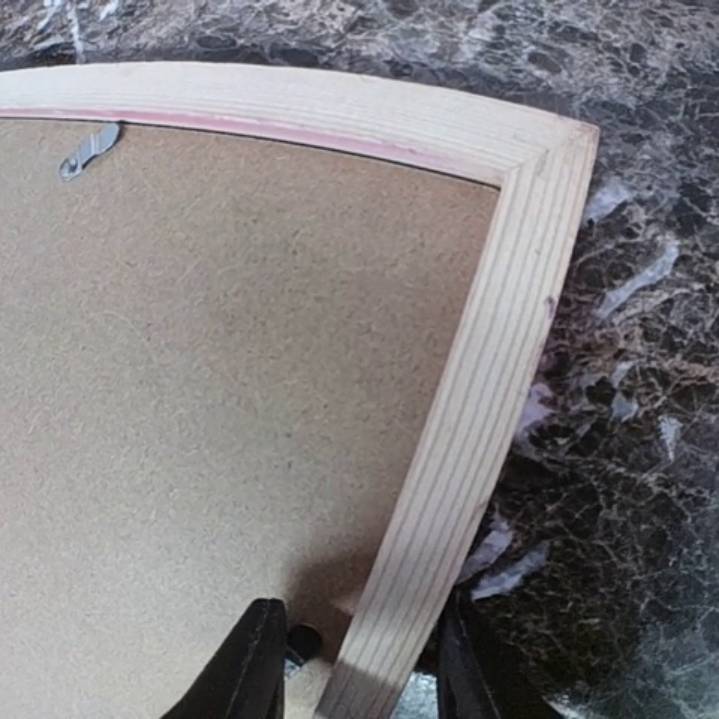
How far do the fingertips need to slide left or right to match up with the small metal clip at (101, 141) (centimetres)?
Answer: 7.1 cm left, roughly.
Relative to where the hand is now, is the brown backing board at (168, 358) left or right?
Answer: I'm going with left.
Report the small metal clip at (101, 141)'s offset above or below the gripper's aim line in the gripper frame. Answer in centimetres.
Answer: Move 9.0 cm up.
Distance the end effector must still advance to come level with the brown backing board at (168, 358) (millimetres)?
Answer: Around 39 mm forward.
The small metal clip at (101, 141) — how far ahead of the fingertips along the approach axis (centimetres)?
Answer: 7.1 cm more.
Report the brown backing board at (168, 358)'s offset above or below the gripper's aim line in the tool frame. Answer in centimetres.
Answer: The gripper should go 3.9 cm up.
